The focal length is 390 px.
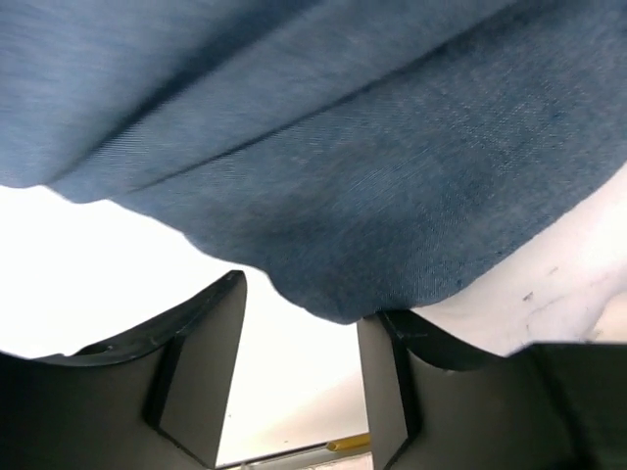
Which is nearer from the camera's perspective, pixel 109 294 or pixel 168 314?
pixel 168 314

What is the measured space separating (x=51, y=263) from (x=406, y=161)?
10.84 inches

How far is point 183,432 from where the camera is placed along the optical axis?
3.33 inches

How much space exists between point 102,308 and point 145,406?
0.26 meters

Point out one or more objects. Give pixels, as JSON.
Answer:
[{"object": "pillow", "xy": [578, 283]}, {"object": "pillowcase", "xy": [324, 147]}]

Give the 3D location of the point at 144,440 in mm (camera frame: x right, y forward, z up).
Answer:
(-30, 68, -36)

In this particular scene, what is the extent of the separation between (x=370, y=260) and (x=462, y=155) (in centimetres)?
4.5

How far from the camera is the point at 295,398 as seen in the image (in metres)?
0.31

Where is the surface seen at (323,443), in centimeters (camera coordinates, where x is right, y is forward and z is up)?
(0.9, 31.8, -17.0)

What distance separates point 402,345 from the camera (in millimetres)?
80

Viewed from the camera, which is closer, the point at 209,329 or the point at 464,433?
the point at 464,433

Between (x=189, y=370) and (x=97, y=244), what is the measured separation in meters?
0.23

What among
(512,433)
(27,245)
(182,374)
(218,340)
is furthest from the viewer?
(27,245)

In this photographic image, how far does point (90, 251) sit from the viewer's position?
0.28 m

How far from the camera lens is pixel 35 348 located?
29.7cm

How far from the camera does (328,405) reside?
308mm

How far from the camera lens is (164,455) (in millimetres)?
78

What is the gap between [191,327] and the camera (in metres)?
0.09
